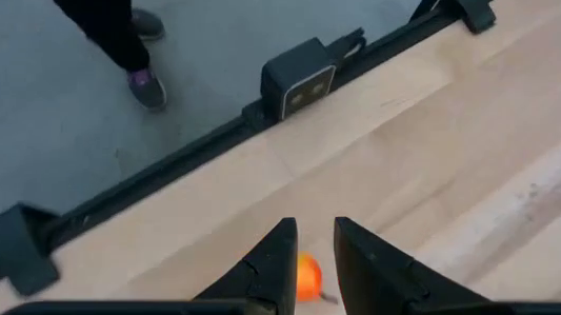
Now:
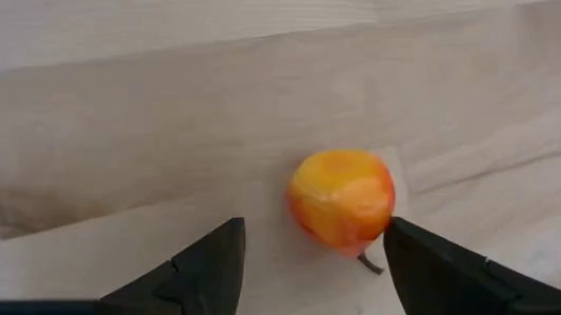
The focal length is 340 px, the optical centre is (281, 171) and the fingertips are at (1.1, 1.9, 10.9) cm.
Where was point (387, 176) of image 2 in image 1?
[312, 265]
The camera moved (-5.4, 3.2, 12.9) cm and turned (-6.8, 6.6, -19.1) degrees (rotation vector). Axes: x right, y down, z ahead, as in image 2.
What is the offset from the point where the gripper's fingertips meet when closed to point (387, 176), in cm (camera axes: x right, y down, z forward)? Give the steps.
In image 1: (312, 265)
Lens distortion: small
Corrected for the turn = (312, 265) rotated by (6.8, -6.6, 19.1) degrees = (248, 222)
Shift in x = 248 − 387 = -139 px
Pixels from centre = 248 − 281 = -33 px
Depth = (focal length × move right − pixels from centre × move ahead) / shift = (340 × (-5.4) − (-33) × 12.9) / (-139) = (-1836 − (-425.7)) / (-139) = -1410.3 / (-139) = 10.1 cm
Right of the camera = (x − centre x) × depth / focal length = (387 − 281) × 10.1 / 340 = 3.1 cm
Down from the camera = (y − centre y) × depth / focal length = (176 − 171) × 10.1 / 340 = 0.1 cm
Offset = (right, down, depth) − fingertips = (3.1, 0.1, 10.1) − (1.1, 1.9, 10.9) = (2.0, -1.8, -0.8) cm
Is that point where the fingertips would close? no
